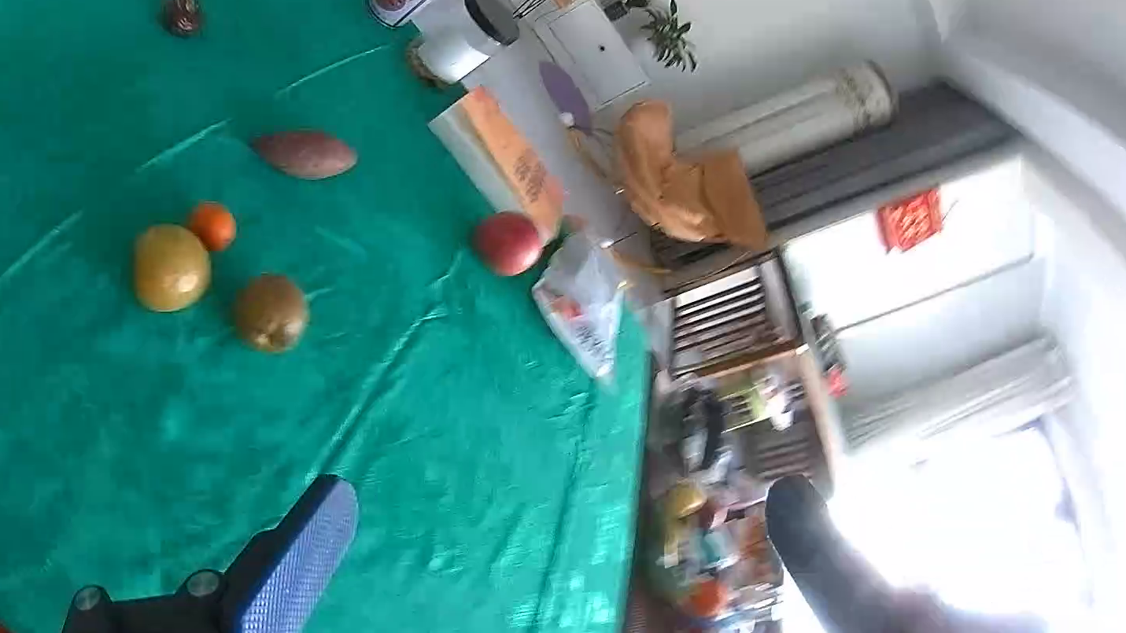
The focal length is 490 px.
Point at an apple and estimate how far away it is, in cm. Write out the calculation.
Location: (508, 244)
Opposite edges: (494, 214), (523, 272)
Size in pixels = sqrt((523 - 494)^2 + (272 - 214)^2) = 65 px
Real size ≈ 6.9 cm
Depth = focal length * real size / size in pixels = 490 * 6.9 / 65 = 52.0 cm
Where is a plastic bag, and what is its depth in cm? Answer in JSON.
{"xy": [587, 309], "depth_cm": 59.3}
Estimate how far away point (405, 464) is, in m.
0.348
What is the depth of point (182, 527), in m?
0.195
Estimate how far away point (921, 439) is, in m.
2.485
